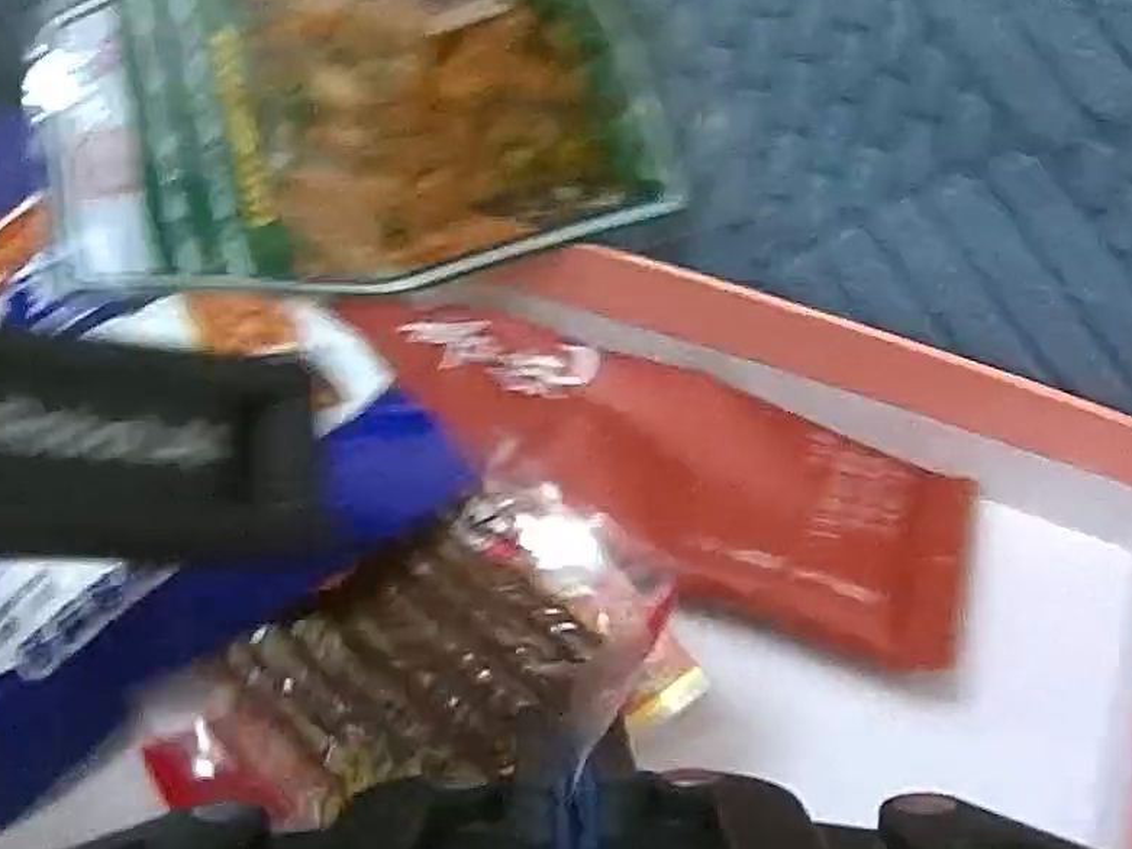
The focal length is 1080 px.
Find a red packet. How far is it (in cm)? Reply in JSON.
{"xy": [784, 522], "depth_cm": 20.9}
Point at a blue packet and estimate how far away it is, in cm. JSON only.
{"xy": [100, 652], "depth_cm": 19.3}
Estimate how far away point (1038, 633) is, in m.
0.203
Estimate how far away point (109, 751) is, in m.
0.196
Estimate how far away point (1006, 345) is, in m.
0.229
